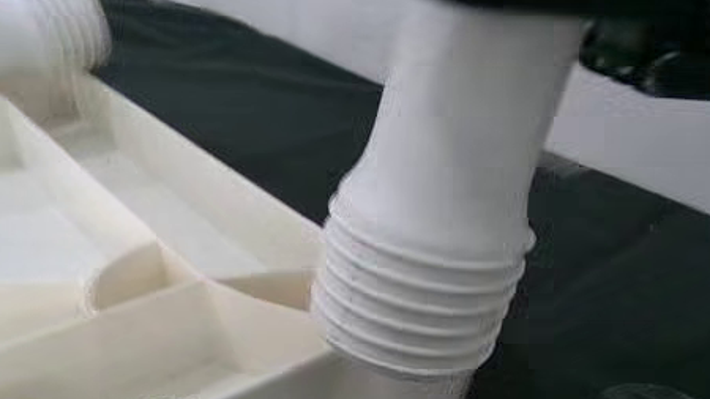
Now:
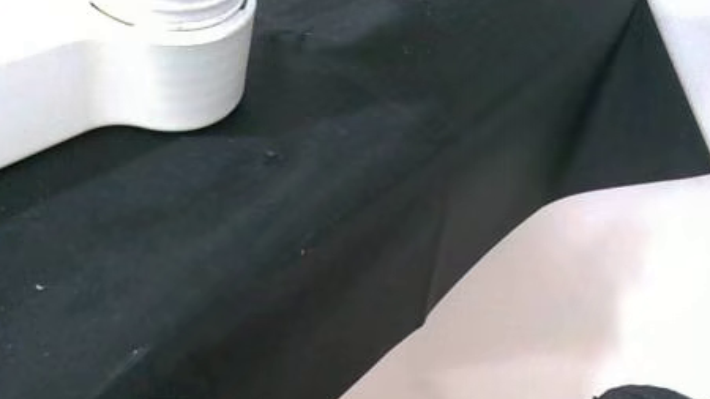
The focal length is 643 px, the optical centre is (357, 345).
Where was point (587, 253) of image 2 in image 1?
out of view
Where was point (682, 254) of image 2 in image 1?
out of view
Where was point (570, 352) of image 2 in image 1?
out of view
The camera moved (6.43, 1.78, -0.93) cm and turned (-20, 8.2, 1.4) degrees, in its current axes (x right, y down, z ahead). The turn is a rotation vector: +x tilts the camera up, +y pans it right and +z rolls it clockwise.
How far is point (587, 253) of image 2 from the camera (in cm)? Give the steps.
Match in image 1: out of view, so can't triangulate
Estimated depth ≈ 47.5 cm
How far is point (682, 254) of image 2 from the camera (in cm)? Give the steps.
Match in image 1: out of view, so can't triangulate
Estimated depth ≈ 43.0 cm
